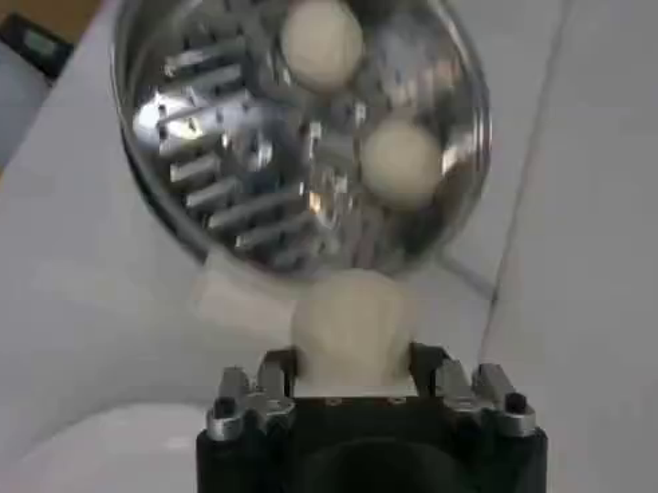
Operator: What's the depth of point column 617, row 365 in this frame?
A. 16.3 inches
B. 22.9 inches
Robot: A
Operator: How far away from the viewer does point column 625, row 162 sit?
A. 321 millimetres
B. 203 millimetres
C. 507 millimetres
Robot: C
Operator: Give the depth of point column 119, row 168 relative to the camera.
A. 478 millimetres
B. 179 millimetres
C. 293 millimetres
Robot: A
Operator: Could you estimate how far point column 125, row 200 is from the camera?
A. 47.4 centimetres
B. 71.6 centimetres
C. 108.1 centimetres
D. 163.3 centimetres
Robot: A
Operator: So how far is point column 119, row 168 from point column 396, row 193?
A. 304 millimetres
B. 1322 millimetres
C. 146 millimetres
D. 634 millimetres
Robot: A
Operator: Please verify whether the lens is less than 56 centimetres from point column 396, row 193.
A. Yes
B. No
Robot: A
